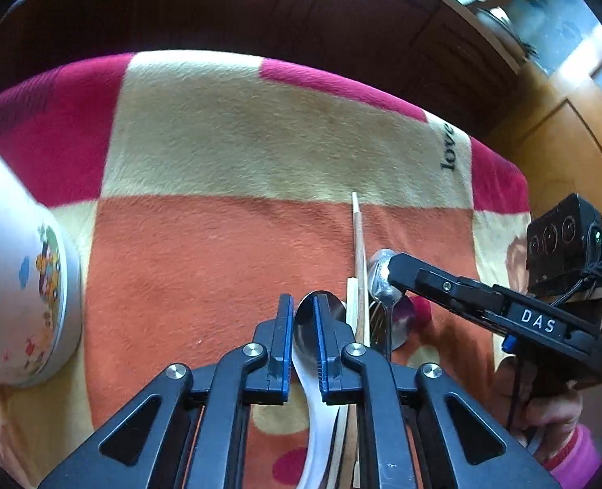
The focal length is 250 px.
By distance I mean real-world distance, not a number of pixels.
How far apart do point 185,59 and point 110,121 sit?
65 mm

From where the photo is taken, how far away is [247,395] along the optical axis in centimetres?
6.6

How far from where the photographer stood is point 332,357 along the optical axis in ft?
0.258

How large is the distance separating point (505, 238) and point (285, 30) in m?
0.797

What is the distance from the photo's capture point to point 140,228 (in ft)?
0.407

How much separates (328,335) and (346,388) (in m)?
0.025

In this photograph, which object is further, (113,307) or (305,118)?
(305,118)

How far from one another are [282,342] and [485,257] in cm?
27.3

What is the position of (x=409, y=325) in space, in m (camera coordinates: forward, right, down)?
(0.142, 0.069, 0.051)

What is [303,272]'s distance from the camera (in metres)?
0.152

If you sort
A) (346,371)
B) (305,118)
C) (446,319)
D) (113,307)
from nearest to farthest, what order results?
(346,371)
(113,307)
(305,118)
(446,319)

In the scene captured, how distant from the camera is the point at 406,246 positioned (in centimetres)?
19.0

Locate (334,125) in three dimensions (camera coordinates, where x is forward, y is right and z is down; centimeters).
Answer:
(16.7, 2.5, -8.8)

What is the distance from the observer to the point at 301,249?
157 mm

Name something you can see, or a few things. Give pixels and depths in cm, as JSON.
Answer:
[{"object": "patchwork blanket", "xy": [232, 150], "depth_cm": 14.7}, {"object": "white-handled spoon", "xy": [315, 408], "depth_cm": 11.3}]

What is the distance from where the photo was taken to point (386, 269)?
156 millimetres

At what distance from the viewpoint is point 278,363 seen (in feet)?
0.252

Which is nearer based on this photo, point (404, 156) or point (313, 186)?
point (313, 186)
